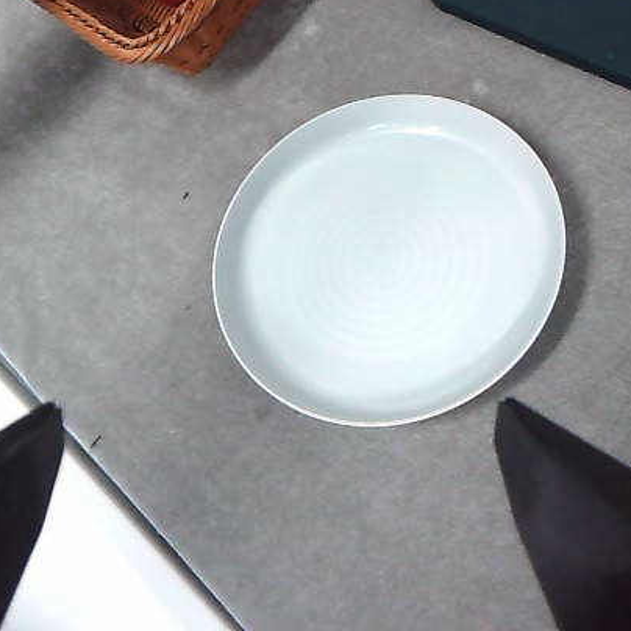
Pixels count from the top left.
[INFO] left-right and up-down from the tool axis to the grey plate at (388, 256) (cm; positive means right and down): (5.8, 6.6)
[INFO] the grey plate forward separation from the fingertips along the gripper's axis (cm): 24.7
